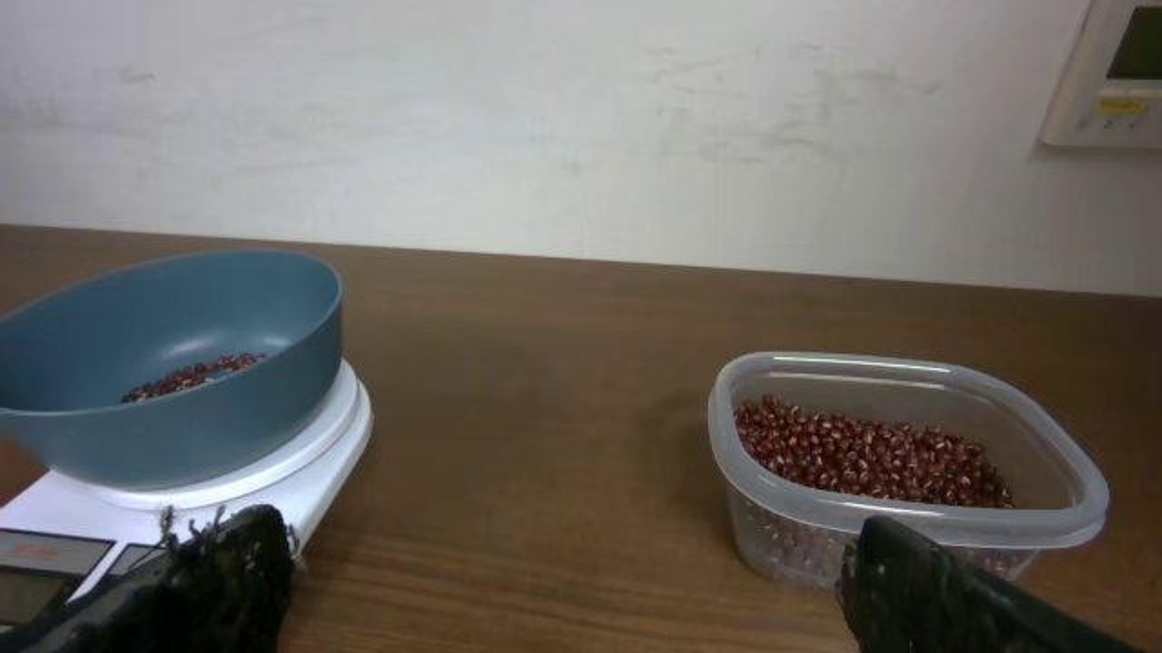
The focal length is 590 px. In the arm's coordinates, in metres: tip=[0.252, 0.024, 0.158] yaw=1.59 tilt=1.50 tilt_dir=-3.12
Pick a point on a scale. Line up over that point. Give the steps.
Scale: at (78, 526)
Going straight down, the gripper lands: below the picture
Gap right in the picture ≈ -0.242 m
Gap up in the picture ≈ 0.131 m
Picture right, in the arm's axes = (cos(yaw), sin(yaw)) = (cos(1.59), sin(1.59)) = (-0.019, 1.000)
Picture up, in the arm's axes = (-sin(yaw), cos(yaw)) = (-1.000, -0.019)
Move = gap right · picture right + gap up · picture up = -0.242 · (-0.019, 1.000) + 0.131 · (-1.000, -0.019) = (-0.126, -0.244) m
Target = tip + move = (0.252, 0.024) + (-0.126, -0.244) = (0.126, -0.220) m
Length of the move = √((-0.126)² + (-0.244)²) = 0.275 m
Lined up already (within 0.02 m)? 0.275 ≥ 0.02, so no
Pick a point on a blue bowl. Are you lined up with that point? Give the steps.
Blue bowl: at (178, 311)
Going straight down, the gripper lands: below the picture
Gap right in the picture ≈ -0.251 m
Gap up in the picture ≈ 0.256 m
Picture right, in the arm's axes = (cos(yaw), sin(yaw)) = (cos(1.59), sin(1.59)) = (-0.019, 1.000)
Picture up, in the arm's axes = (-sin(yaw), cos(yaw)) = (-1.000, -0.019)
Move = gap right · picture right + gap up · picture up = -0.251 · (-0.019, 1.000) + 0.256 · (-1.000, -0.019) = (-0.251, -0.256) m
Target = tip + move = (0.252, 0.024) + (-0.251, -0.256) = (0.001, -0.232) m
Length of the move = √((-0.251)² + (-0.256)²) = 0.359 m
Lined up (within 0.02 m)? 0.359 ≥ 0.02, so no
